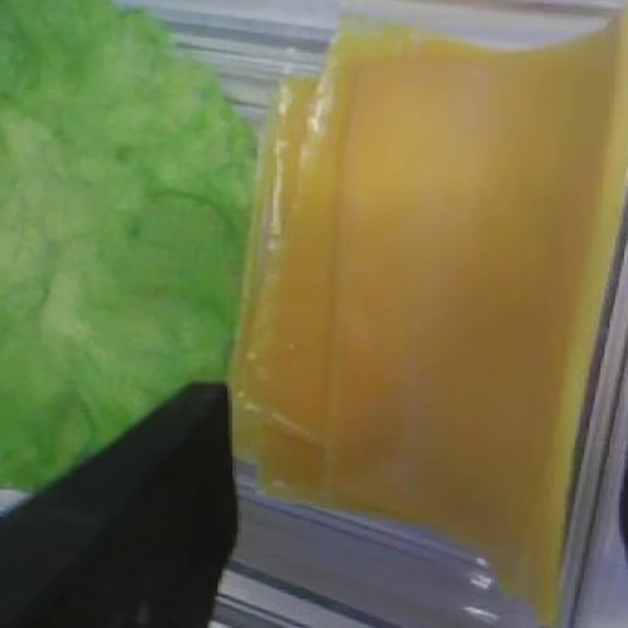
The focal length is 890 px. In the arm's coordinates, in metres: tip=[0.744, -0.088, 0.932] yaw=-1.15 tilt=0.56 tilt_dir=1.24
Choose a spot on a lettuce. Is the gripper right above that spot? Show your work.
Lettuce: at (46, 171)
Where the gripper would land: (502, 415)
Gap right in the image ≈ -0.121 m
Gap up in the image ≈ 0.046 m
Image right, in the arm's axes = (cos(yaw), sin(yaw)) = (cos(-1.15), sin(-1.15)) = (0.408, -0.913)
Image up, in the arm's axes = (-sin(yaw), cos(yaw)) = (0.913, 0.408)
Move = gap right × image right + gap up × image up = -0.121 × (0.408, -0.913) + 0.046 × (0.913, 0.408) = (-0.007, 0.129) m
Target = tip + move = (0.744, -0.088) + (-0.007, 0.129) = (0.737, 0.041) m
Length of the move = √((-0.007)² + 0.129²) = 0.129 m
Lined up (within 0.02 m)? 0.129 ≥ 0.02, so no
